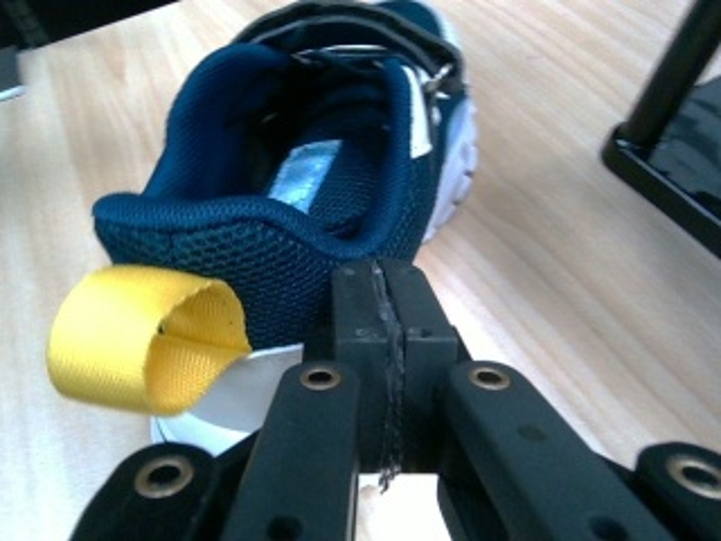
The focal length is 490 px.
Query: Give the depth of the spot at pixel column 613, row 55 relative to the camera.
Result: 0.271 m
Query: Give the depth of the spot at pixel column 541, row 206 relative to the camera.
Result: 0.215 m
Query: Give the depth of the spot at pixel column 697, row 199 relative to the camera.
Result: 0.200 m
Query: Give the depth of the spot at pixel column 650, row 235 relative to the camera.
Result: 0.205 m
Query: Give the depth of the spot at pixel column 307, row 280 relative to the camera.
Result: 0.101 m
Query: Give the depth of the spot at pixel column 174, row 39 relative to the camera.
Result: 0.299 m
